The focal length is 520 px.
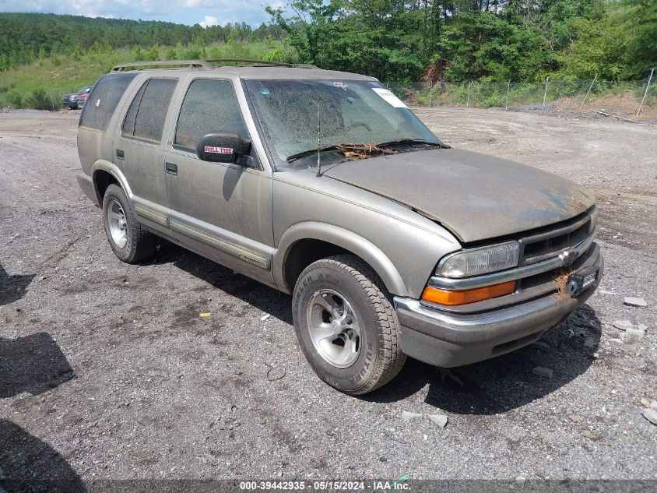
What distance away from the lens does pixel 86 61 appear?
6465 cm

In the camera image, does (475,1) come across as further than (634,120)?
Yes

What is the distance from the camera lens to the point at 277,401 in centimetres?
328

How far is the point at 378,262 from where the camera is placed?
9.39 feet

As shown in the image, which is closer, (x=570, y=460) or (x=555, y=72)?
(x=570, y=460)

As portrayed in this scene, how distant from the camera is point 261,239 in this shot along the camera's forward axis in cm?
371

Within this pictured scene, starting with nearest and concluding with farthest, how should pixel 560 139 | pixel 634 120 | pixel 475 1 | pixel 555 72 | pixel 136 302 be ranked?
pixel 136 302
pixel 560 139
pixel 634 120
pixel 555 72
pixel 475 1

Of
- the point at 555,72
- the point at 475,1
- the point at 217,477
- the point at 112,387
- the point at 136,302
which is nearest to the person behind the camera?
the point at 217,477

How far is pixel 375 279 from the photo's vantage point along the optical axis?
3013 millimetres

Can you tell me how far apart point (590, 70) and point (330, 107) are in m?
31.2

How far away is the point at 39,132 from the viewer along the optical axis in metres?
19.3

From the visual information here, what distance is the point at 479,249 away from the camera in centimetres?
266

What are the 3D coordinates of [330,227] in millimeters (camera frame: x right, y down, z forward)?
(12, -113, 3150)

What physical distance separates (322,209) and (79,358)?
2148 mm

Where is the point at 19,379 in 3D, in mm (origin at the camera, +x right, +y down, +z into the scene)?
(-2092, 900, 3509)

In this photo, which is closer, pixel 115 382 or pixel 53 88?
pixel 115 382

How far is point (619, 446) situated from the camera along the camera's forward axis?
2821 mm

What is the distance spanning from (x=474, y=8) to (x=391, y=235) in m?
43.6

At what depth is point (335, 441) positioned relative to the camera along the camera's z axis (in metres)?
2.92

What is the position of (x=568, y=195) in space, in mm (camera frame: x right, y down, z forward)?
(1516, -324, 3274)

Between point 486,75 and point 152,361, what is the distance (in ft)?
125

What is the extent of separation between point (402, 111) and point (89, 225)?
4.75 metres

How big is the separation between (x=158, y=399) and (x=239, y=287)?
1830 mm
